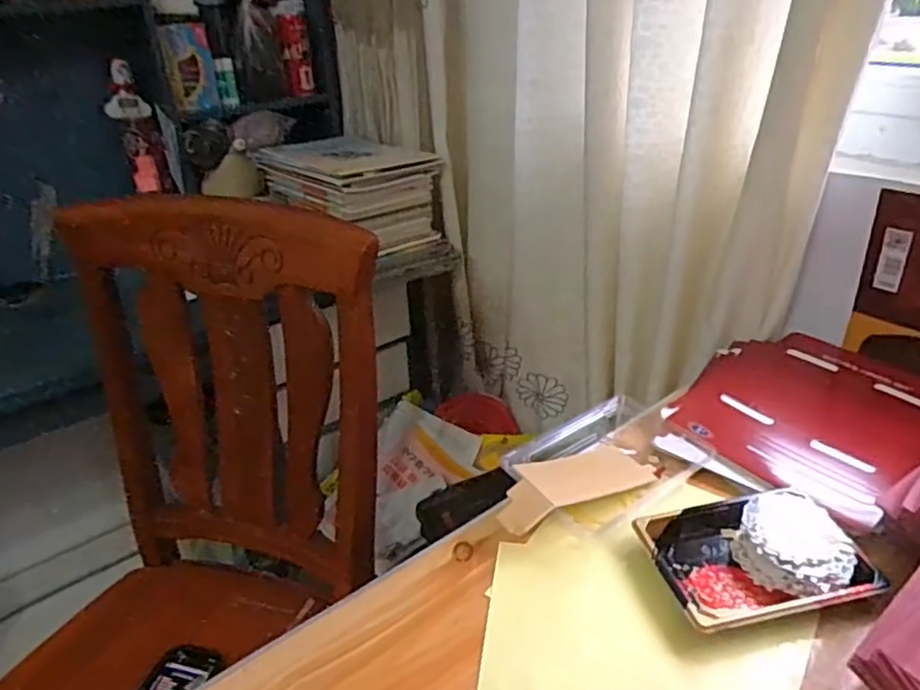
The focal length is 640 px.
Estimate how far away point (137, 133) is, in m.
1.154
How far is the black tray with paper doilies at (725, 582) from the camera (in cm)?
53.1
